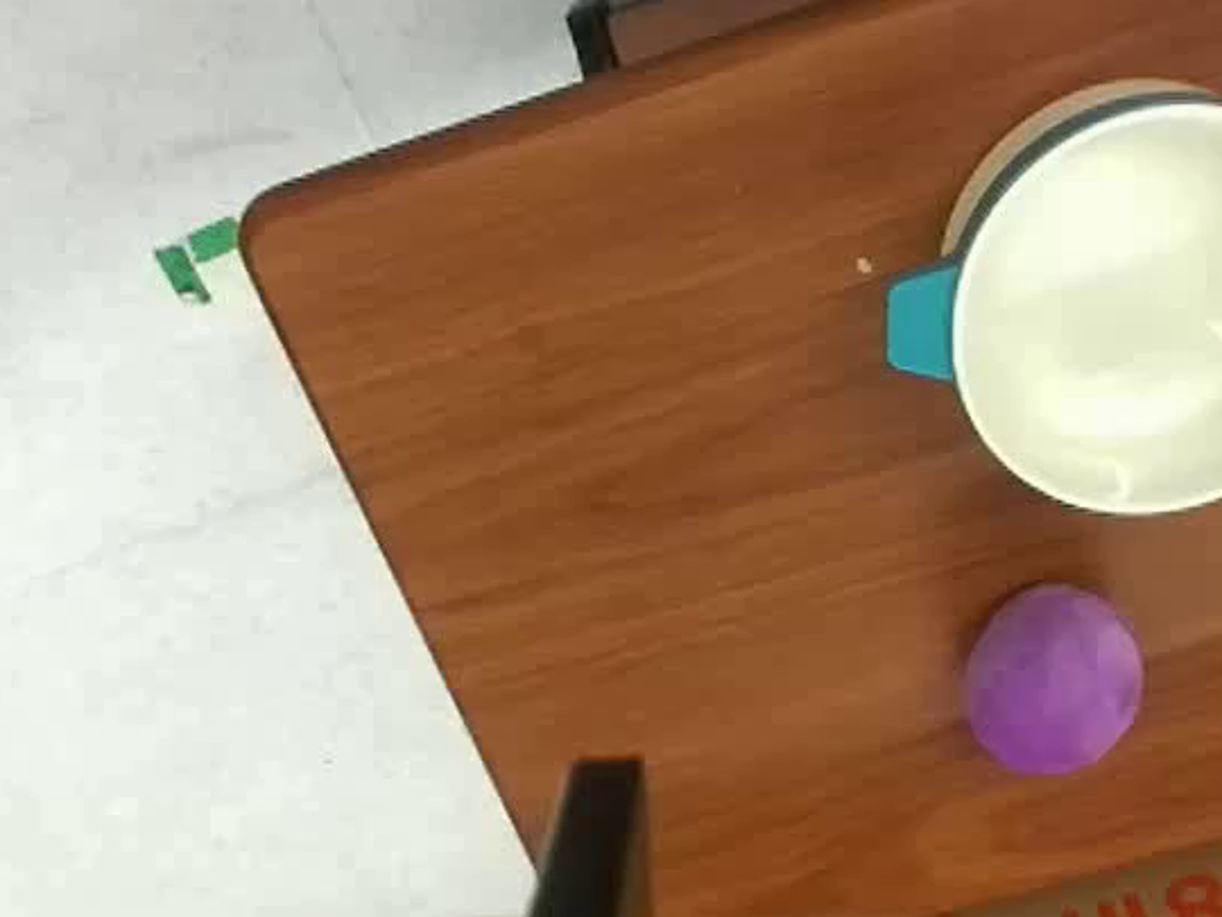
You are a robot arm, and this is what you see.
### how wide would u say the purple ball near (1053,660) is
Report lengths in cm.
about 6.3 cm

### Say the depth of the purple ball near (1053,660). Report lengths in cm.
about 58.4 cm

